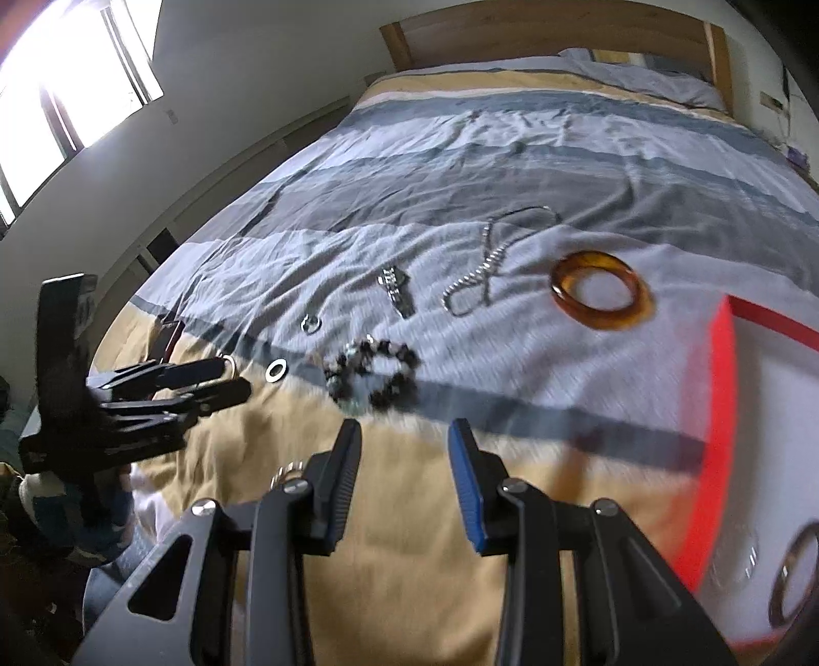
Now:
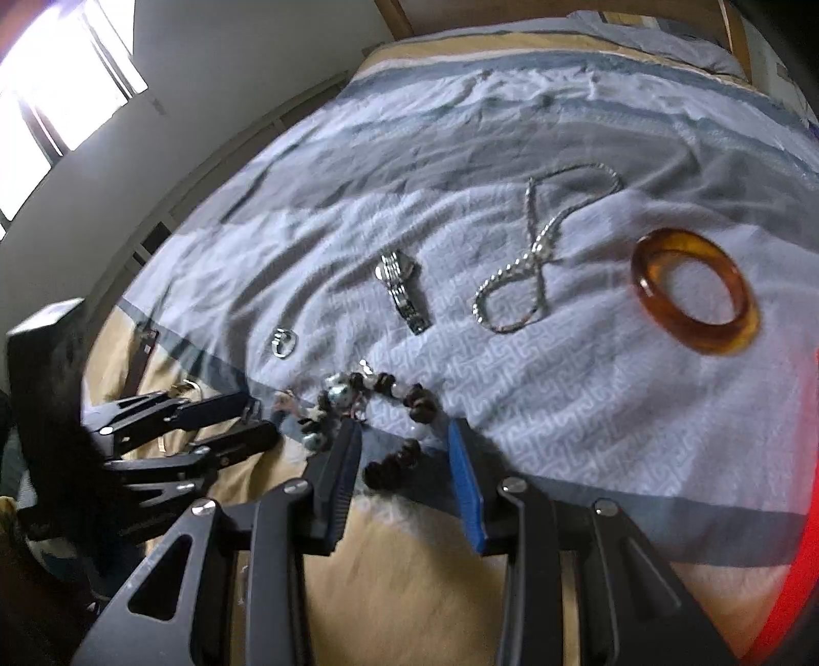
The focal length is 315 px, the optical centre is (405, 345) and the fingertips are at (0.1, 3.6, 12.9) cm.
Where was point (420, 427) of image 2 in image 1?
[405, 368]
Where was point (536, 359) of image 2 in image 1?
[478, 329]
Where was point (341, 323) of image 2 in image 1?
[354, 312]
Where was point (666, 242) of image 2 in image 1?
[581, 260]
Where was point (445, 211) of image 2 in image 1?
[428, 240]
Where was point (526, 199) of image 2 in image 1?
[485, 233]
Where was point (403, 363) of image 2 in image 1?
[396, 335]
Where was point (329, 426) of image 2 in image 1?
[345, 376]
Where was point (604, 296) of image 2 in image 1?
[527, 295]
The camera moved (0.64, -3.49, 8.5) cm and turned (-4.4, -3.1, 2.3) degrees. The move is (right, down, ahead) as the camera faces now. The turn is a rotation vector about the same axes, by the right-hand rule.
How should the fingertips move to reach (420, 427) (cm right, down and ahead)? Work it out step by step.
Same point in image 1: (405, 368)
Lens distortion: small
Without the rotation = (405, 368) rotated by (4.4, 3.1, -2.3) degrees = (422, 343)
Shift in y = 343 - 427 = -84 px
Pixels from centre = 343 - 345 = -2 px
Depth = (focal length · move down - pixels from centre · move ahead) / shift = (315 · (-3.49) - (-2) · 8.5) / (-84) = (-1099.35 - (-17)) / (-84) = -1082.35 / (-84) = 12.9 cm
Right of the camera = (x - centre x) · depth / focal length = (420 - 405) · 12.9 / 315 = 0.6 cm
Down from the camera = (y - centre y) · depth / focal length = (427 - 345) · 12.9 / 315 = 3.4 cm
Offset = (right, down, depth) - fingertips = (0.6, 3.4, 12.9) - (0.1, 3.6, 12.9) = (0.5, -0.2, 0.0) cm
Between the fingers? yes
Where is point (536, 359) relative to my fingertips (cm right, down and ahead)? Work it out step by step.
Same point in image 1: (478, 329)
Lens distortion: small
Without the rotation = (478, 329) rotated by (4.4, 3.1, -2.3) degrees = (496, 301)
Shift in y = 301 - 359 = -58 px
Pixels from centre = 301 - 345 = -44 px
Depth = (focal length · move down - pixels from centre · move ahead) / shift = (315 · (-3.49) - (-44) · 8.5) / (-58) = (-1099.35 - (-374)) / (-58) = -725.35 / (-58) = 12.5 cm
Right of the camera ≈ 5.6 cm
Down from the camera ≈ 0.6 cm
Offset = (right, down, depth) - fingertips = (5.6, 0.6, 12.5) - (0.1, 3.6, 12.9) = (5.5, -3.0, -0.4) cm
Between the fingers? no
